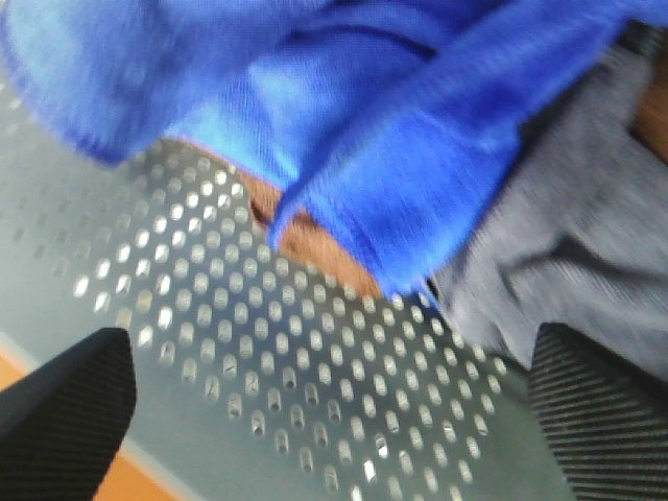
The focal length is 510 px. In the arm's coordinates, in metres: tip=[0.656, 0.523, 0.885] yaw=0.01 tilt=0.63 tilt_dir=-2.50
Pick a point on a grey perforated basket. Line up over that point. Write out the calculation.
Grey perforated basket: pixel (210, 343)
Spot straight below the gripper: (434, 214)
Gap right in the image ≈ -0.060 m
Gap up in the image ≈ -0.055 m
Image right, in the arm's axes = (cos(yaw), sin(yaw)) = (cos(0.01), sin(0.01)) = (1.000, 0.010)
Image up, in the arm's axes = (-sin(yaw), cos(yaw)) = (-0.010, 1.000)
Move = gap right * image right + gap up * image up = -0.060 * (1.000, 0.010) + (-0.055) * (-0.010, 1.000) = (-0.059, -0.056) m
Target = tip + move = (0.656, 0.523) + (-0.059, -0.056) = (0.597, 0.467) m
Distance to move = sqrt((-0.059)^2 + (-0.056)^2) = 0.081 m
Already lined up (within 0.02 m)? 0.081 >= 0.02, so no
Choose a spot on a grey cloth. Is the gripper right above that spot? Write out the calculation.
Grey cloth: pixel (553, 251)
Spot straight below the gripper: (434, 214)
Gap right in the image ≈ 0.037 m
Gap up in the image ≈ -0.012 m
Image right, in the arm's axes = (cos(yaw), sin(yaw)) = (cos(0.01), sin(0.01)) = (1.000, 0.010)
Image up, in the arm's axes = (-sin(yaw), cos(yaw)) = (-0.010, 1.000)
Move = gap right * image right + gap up * image up = 0.037 * (1.000, 0.010) + (-0.012) * (-0.010, 1.000) = (0.037, -0.012) m
Target = tip + move = (0.656, 0.523) + (0.037, -0.012) = (0.693, 0.511) m
Distance to move = sqrt(0.037^2 + (-0.012)^2) = 0.039 m
Lined up (within 0.02 m)? 0.039 >= 0.02, so no
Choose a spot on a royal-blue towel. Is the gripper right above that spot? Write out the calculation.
Royal-blue towel: pixel (344, 105)
Spot straight below the gripper: (434, 214)
Gap right in the image ≈ -0.037 m
Gap up in the image ≈ 0.024 m
Image right, in the arm's axes = (cos(yaw), sin(yaw)) = (cos(0.01), sin(0.01)) = (1.000, 0.010)
Image up, in the arm's axes = (-sin(yaw), cos(yaw)) = (-0.010, 1.000)
Move = gap right * image right + gap up * image up = -0.037 * (1.000, 0.010) + 0.024 * (-0.010, 1.000) = (-0.037, 0.024) m
Target = tip + move = (0.656, 0.523) + (-0.037, 0.024) = (0.619, 0.547) m
Distance to move = sqrt((-0.037)^2 + 0.024^2) = 0.044 m
Lined up (within 0.02 m)? 0.044 >= 0.02, so no
